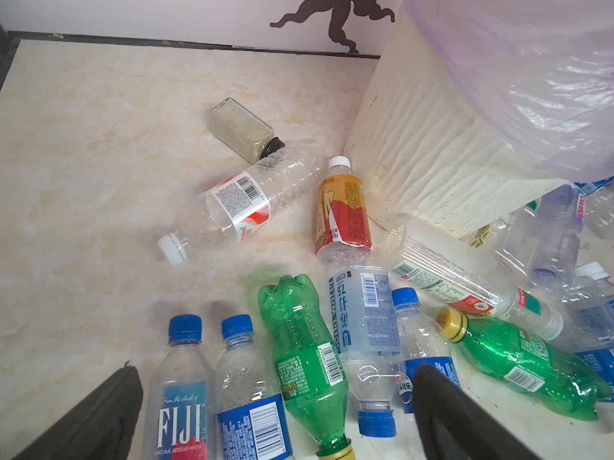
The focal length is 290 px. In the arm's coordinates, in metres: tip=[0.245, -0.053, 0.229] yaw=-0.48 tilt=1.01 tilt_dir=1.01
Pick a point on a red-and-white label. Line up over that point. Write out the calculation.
Red-and-white label: pixel (238, 193)
Spot straight below the gripper: (245, 396)
Offset right in the image ≈ -0.017 m
Offset up in the image ≈ 0.177 m
Image right, in the arm's axes = (cos(yaw), sin(yaw)) = (cos(-0.48), sin(-0.48)) = (0.887, -0.462)
Image up, in the arm's axes = (-sin(yaw), cos(yaw)) = (0.462, 0.887)
Move = offset right * image right + offset up * image up = -0.017 * (0.887, -0.462) + 0.177 * (0.462, 0.887) = (0.067, 0.165) m
New position = tip + move = (0.245, -0.053) + (0.067, 0.165) = (0.312, 0.112) m
Length of the move = sqrt(0.067^2 + 0.165^2) = 0.178 m
Lined up before moving (within 0.02 m)? 0.178 >= 0.02, so no
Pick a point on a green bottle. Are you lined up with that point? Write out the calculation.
Green bottle: pixel (307, 364)
Spot straight below the gripper: (245, 396)
Offset right in the image ≈ 0.052 m
Offset up in the image ≈ 0.022 m
Image right, in the arm's axes = (cos(yaw), sin(yaw)) = (cos(-0.48), sin(-0.48)) = (0.887, -0.462)
Image up, in the arm's axes = (-sin(yaw), cos(yaw)) = (0.462, 0.887)
Move = offset right * image right + offset up * image up = 0.052 * (0.887, -0.462) + 0.022 * (0.462, 0.887) = (0.056, -0.005) m
New position = tip + move = (0.245, -0.053) + (0.056, -0.005) = (0.301, -0.058) m
Length of the move = sqrt(0.056^2 + (-0.005)^2) = 0.056 m
Lined up (within 0.02 m)? 0.056 >= 0.02, so no
